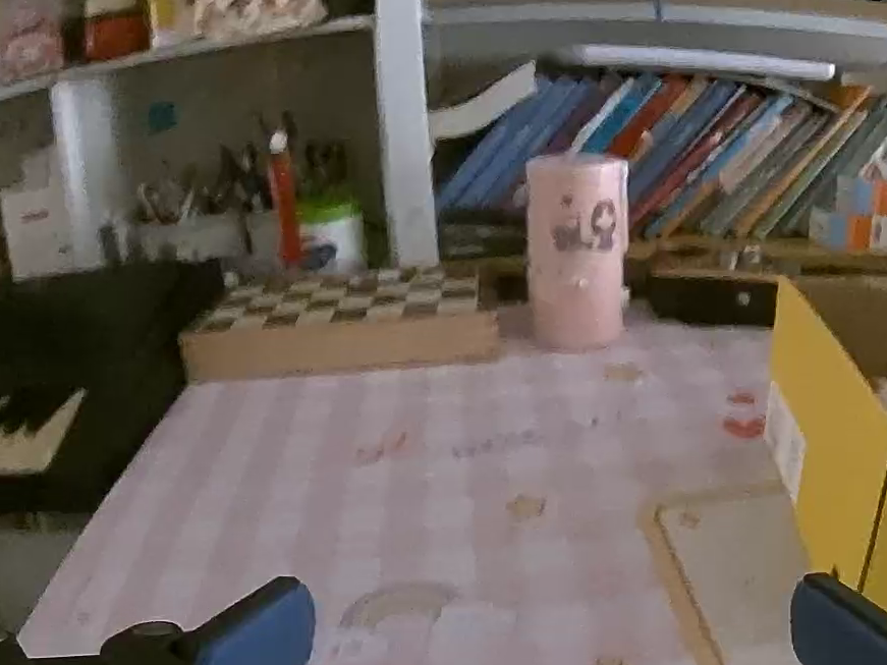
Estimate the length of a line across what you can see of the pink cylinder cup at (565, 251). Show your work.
Actual size ≈ 8.6 cm
Edges: (525, 251), (625, 251)
Size in pixels = 625 − 525 = 100 px
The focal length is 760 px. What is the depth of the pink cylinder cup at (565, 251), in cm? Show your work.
Depth = focal length × actual size / size in pixels = 760 × 8.6 / 100 = 65.4 cm
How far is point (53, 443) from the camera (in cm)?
50.6
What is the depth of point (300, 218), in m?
0.783
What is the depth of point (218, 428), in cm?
55.3
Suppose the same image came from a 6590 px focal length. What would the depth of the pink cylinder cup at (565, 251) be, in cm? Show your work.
Depth = focal length × actual size / size in pixels = 6590 × 8.6 / 100 = 566.7 cm
